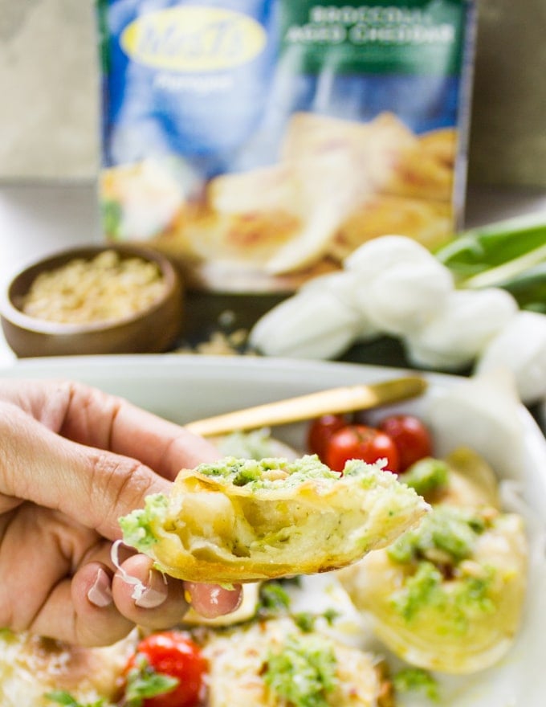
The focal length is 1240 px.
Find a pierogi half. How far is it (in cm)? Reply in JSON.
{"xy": [271, 517], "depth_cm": 30.8}
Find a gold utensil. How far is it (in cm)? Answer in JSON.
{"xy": [311, 405], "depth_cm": 46.3}
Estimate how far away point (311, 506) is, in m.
0.30
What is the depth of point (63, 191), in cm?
62.5
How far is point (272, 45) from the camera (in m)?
0.51
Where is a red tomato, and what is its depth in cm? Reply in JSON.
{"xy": [360, 447], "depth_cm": 44.9}
